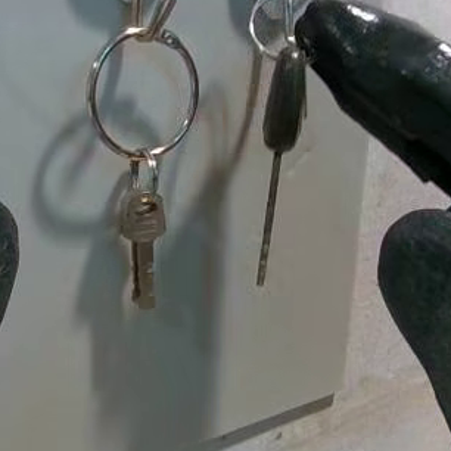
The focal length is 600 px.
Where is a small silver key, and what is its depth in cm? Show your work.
Position in the image: (143, 207)
Endpoints: (143, 190), (143, 308)
Apparent size = 308 - 190 = 118 px
Real size ≈ 4.2 cm
Depth = focal length * real size / apparent size = 600 * 4.2 / 118 = 21.4 cm
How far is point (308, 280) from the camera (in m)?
0.27
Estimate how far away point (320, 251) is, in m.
0.27
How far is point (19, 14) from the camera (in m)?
0.18
